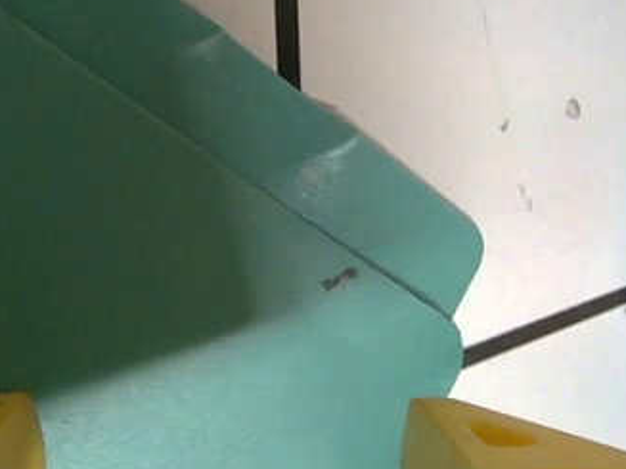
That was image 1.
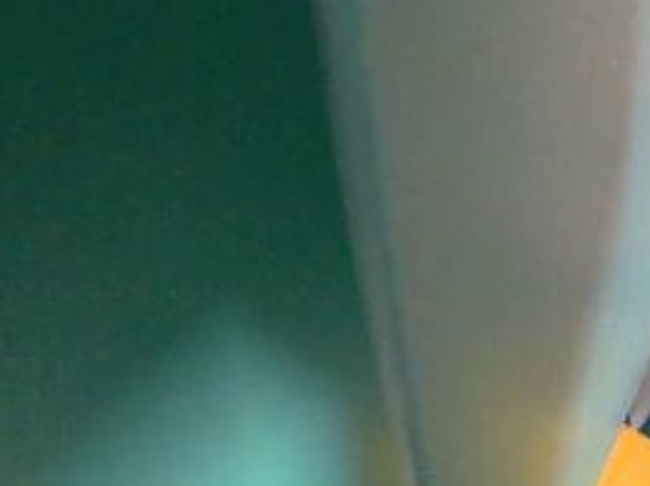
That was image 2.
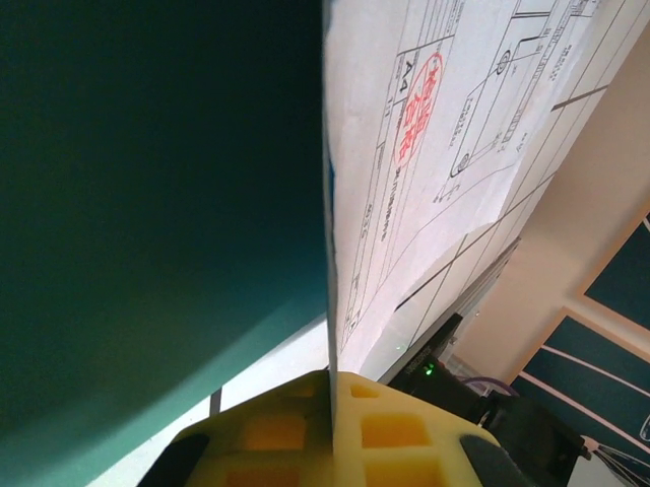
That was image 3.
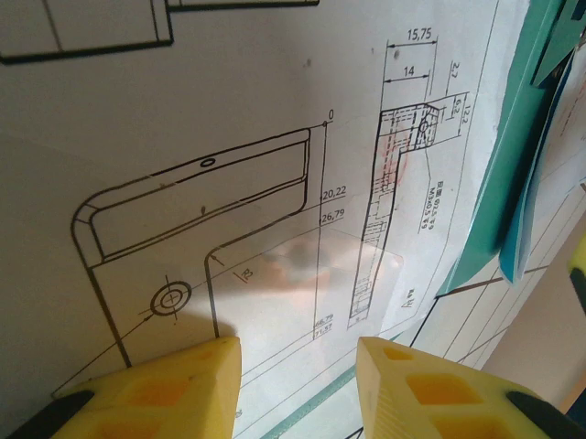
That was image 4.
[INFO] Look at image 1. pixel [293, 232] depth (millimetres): 110
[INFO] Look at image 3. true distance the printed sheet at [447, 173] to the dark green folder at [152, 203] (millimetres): 128
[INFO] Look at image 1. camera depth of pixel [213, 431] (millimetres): 110
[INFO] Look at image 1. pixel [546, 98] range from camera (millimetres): 137
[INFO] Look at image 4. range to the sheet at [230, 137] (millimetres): 62
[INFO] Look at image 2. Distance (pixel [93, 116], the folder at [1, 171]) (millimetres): 8
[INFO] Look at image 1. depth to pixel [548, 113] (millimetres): 138
